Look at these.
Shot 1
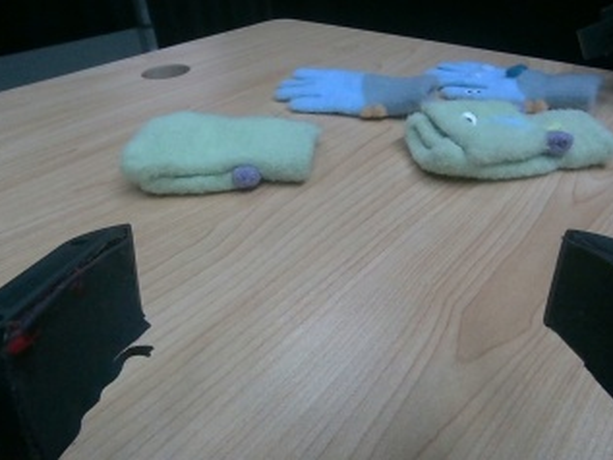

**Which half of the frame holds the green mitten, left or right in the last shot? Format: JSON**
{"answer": "left"}

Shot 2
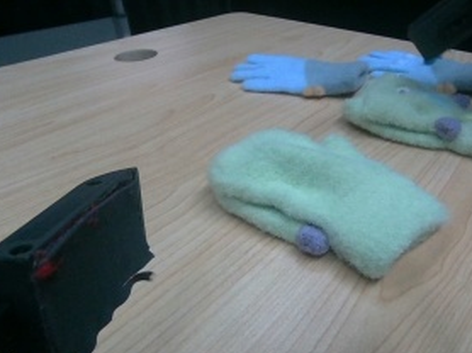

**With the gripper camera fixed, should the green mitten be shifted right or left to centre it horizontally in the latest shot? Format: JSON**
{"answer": "left"}

